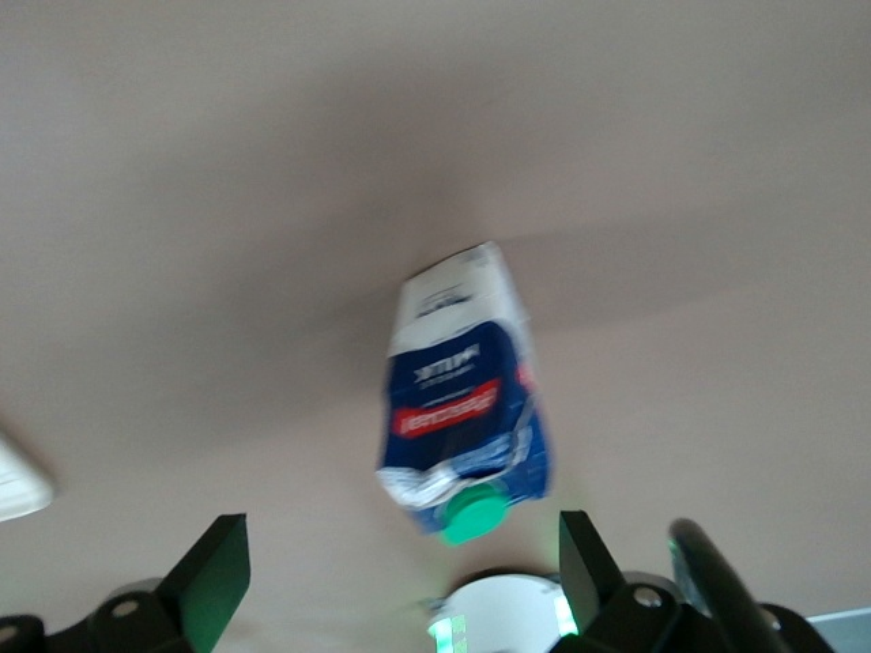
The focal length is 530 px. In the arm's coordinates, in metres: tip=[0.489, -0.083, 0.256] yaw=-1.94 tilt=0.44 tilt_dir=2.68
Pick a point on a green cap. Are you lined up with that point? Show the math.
Green cap: at (477, 510)
Going straight down, the gripper lands at: (434, 221)
Gap right in the picture ≈ 0.026 m
Gap up in the picture ≈ -0.068 m
Picture right, in the arm's axes = (cos(yaw), sin(yaw)) = (cos(-1.94), sin(-1.94)) = (-0.361, -0.933)
Picture up, in the arm's axes = (-sin(yaw), cos(yaw)) = (0.933, -0.361)
Move = gap right · picture right + gap up · picture up = 0.026 · (-0.361, -0.933) + (-0.068) · (0.933, -0.361) = (-0.073, 0.000) m
New position = tip + move = (0.489, -0.083) + (-0.073, 0.000) = (0.416, -0.083) m
Distance to move = √((-0.073)² + 0.000²) = 0.073 m
Lined up (within 0.02 m)? 0.073 ≥ 0.02, so no
